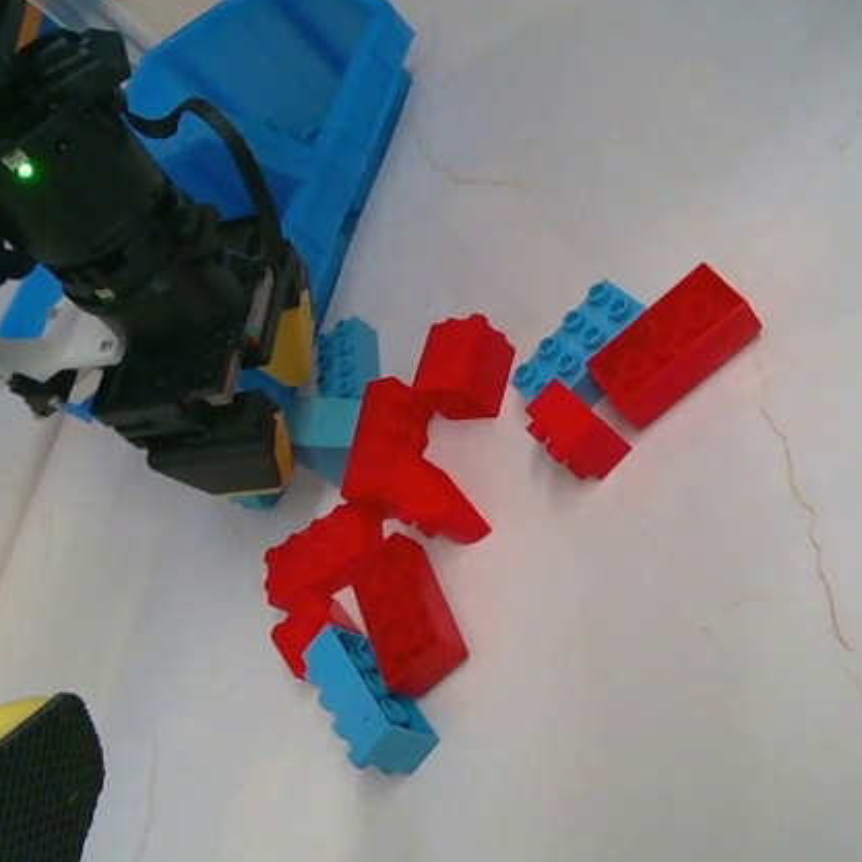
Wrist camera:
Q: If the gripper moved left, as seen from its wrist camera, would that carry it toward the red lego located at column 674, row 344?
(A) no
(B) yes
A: A
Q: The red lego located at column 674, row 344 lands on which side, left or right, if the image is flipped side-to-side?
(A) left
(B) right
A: A
